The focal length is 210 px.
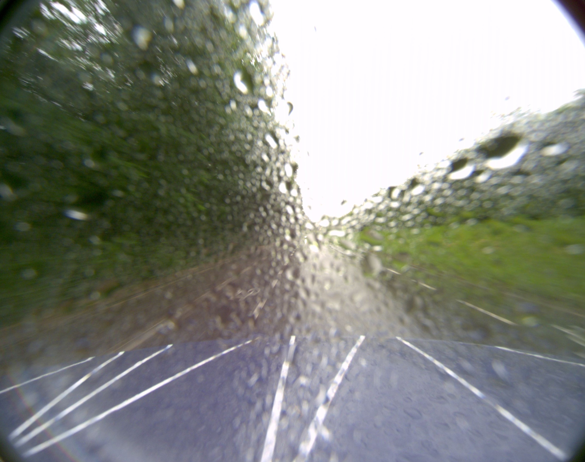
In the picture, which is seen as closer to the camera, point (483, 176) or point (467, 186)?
point (483, 176)

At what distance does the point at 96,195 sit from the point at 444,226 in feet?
55.0

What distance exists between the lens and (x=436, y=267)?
7.55m

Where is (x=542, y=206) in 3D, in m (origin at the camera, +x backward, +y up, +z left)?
(-7.12, 0.91, -8.63)

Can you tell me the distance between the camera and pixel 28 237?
3406 mm

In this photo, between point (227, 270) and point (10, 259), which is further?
point (227, 270)

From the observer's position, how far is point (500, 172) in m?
8.78

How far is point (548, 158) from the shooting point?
690cm

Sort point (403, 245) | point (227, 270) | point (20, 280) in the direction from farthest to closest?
point (403, 245) > point (227, 270) > point (20, 280)

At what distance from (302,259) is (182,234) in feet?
21.9

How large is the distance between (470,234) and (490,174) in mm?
2867

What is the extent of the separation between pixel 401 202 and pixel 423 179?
419 centimetres

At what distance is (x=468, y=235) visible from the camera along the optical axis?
27.1ft

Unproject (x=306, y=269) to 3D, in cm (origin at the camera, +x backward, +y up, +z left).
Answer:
(-913, -161, -57)

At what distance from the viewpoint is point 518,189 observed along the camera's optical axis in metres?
7.83

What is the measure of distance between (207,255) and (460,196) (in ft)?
42.9

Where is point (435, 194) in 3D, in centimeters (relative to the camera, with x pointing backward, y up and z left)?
(-1241, 237, -854)

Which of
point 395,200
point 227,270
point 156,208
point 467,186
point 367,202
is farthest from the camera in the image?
point 367,202

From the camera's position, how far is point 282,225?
32120 millimetres

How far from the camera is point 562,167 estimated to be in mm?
6421

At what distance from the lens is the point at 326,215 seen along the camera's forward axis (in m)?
71.2

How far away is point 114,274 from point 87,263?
578 millimetres

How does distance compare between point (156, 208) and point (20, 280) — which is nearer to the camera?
point (20, 280)
